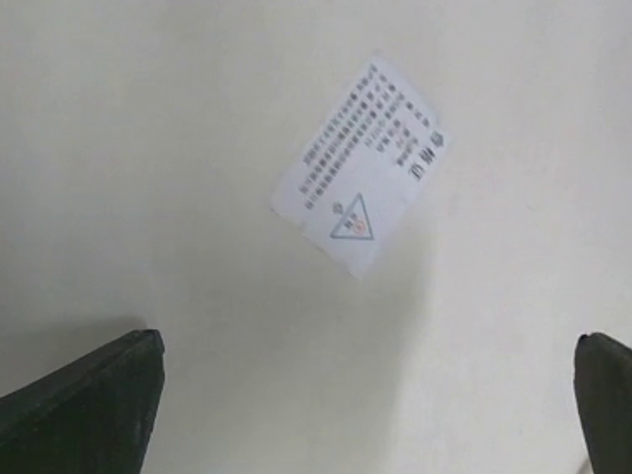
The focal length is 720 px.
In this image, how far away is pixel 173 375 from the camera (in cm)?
15.6

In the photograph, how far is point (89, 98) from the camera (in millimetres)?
150

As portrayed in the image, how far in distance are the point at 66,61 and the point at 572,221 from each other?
13.9 cm

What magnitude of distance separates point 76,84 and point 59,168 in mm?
17

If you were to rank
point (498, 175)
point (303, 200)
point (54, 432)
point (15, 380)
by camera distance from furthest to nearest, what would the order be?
point (498, 175), point (303, 200), point (15, 380), point (54, 432)

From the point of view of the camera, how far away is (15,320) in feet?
0.467

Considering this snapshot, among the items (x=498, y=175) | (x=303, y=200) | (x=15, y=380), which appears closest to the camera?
(x=15, y=380)

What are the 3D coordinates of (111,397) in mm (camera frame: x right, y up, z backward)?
(-34, -27, -125)

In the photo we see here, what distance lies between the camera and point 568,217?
20.3 centimetres

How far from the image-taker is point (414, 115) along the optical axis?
0.593 feet

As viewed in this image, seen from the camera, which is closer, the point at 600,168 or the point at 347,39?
the point at 347,39

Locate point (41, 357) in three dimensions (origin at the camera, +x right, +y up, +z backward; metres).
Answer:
(-0.053, -0.023, -0.144)

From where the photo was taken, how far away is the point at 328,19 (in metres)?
0.171

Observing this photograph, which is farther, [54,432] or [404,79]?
[404,79]

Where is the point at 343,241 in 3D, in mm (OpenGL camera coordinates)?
(7, -1, -172)

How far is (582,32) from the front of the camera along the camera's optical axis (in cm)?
20.4

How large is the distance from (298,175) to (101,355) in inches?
2.43

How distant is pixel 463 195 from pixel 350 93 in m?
0.041

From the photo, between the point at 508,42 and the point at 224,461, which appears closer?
the point at 224,461

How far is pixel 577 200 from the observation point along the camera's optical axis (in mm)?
204

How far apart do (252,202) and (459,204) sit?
5.6cm

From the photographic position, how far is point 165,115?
0.156 metres

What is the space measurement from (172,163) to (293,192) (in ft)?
0.092
